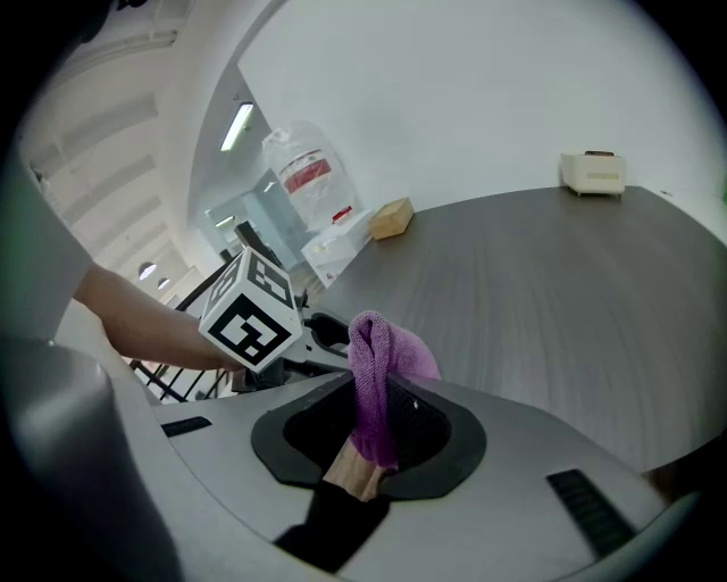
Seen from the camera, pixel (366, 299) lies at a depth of 362 millimeters.
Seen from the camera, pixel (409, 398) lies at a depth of 76 millimeters.
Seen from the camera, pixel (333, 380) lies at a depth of 92 millimeters.
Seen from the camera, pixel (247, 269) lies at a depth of 114 millimeters.
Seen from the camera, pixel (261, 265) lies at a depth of 140 millimeters.
